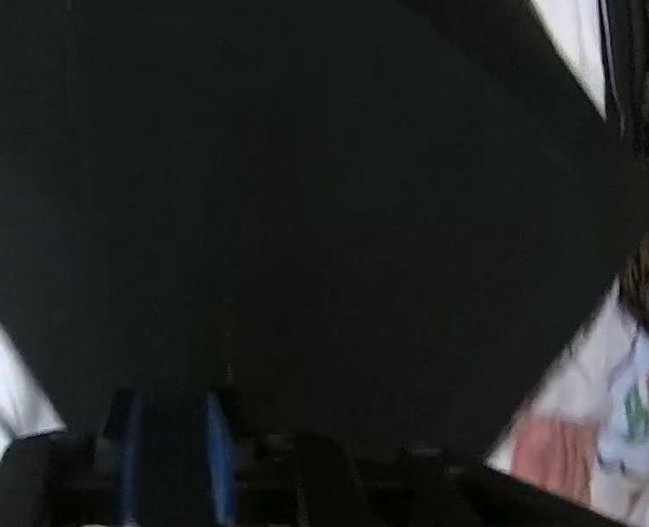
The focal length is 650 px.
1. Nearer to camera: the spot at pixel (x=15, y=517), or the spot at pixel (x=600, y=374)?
The spot at pixel (x=15, y=517) is closer.
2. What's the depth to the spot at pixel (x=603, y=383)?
Estimated at 368 mm.
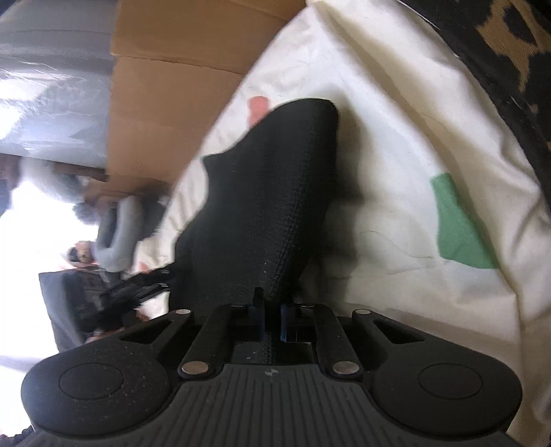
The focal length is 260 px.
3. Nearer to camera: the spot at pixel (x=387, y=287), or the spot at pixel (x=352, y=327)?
The spot at pixel (x=352, y=327) is closer.
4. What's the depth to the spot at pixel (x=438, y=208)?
Estimated at 99 mm.
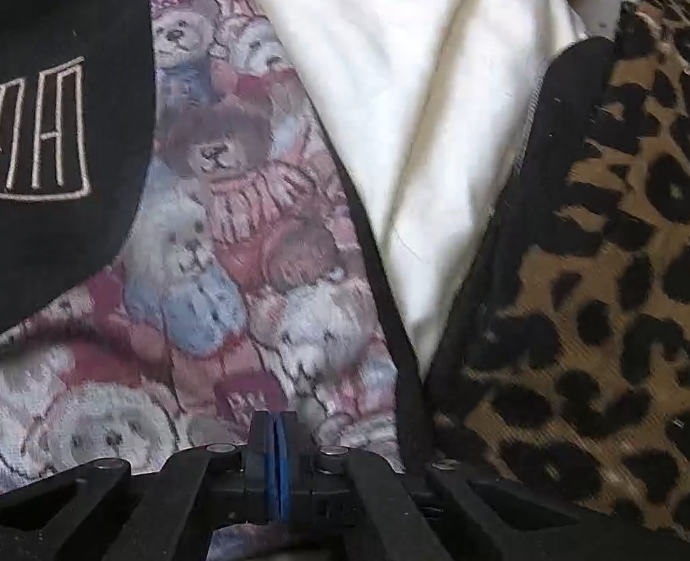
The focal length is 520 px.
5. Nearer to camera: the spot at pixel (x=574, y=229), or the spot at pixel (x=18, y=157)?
The spot at pixel (x=574, y=229) is closer.
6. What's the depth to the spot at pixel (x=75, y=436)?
Estimated at 133 mm.
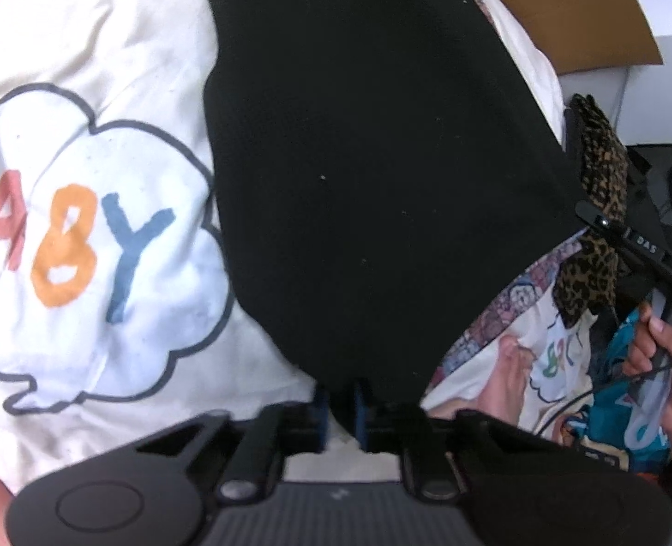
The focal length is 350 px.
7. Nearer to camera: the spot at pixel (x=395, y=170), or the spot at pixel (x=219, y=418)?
The spot at pixel (x=219, y=418) is closer.
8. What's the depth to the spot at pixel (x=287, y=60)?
Estimated at 151 mm.
